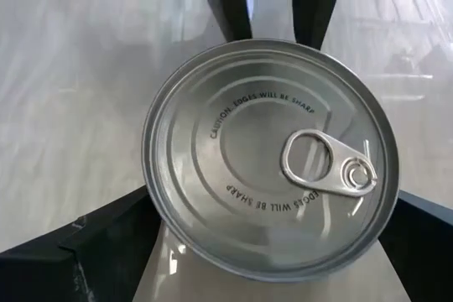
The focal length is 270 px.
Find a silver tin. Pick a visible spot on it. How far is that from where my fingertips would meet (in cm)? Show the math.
Where the fingertips would meet: pixel (271, 197), depth ≈ 10.9 cm
Silver tin: pixel (260, 89), depth ≈ 8.9 cm
Ahead = object depth − fingertip depth = 8.9 − 10.9 = -2.0 cm
Right of the fingertips ≈ -0.6 cm
Down from the fingertips ≈ -3.9 cm
Straight-line distance = √(ahead² + right² + down²) = √((-2.0)² + (-0.6)² + (-3.9)²) = 4.4 cm
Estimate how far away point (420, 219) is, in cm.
7.9
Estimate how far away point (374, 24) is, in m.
0.16
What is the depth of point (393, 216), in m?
0.09
